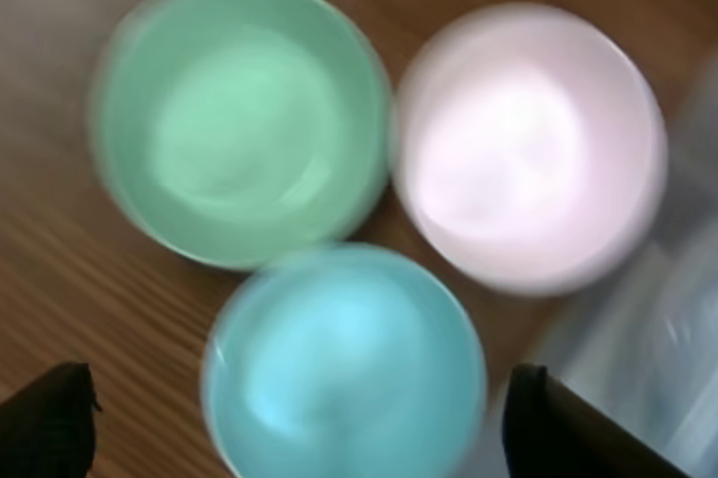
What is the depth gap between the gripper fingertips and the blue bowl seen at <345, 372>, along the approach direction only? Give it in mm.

Approx. 173 millimetres.

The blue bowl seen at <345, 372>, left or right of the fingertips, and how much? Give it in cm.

About 2.1 centimetres right, I think.

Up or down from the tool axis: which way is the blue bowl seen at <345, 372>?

Go down.

